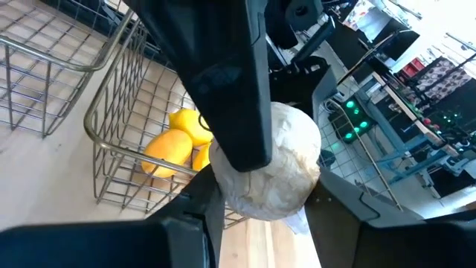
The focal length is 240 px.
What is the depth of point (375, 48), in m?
2.753
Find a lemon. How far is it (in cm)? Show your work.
Position in the image: (184, 118)
Opposite edges: (179, 111), (200, 145)
Size in pixels = √((200 - 179)² + (145 - 111)²) = 40 px
Actual size ≈ 5.9 cm
Distance = focal length × actual size / size in pixels = 240 × 5.9 / 40 = 35.4 cm
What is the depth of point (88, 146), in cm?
27.4
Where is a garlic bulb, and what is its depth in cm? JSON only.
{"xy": [266, 192], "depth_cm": 8.1}
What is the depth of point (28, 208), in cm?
20.8
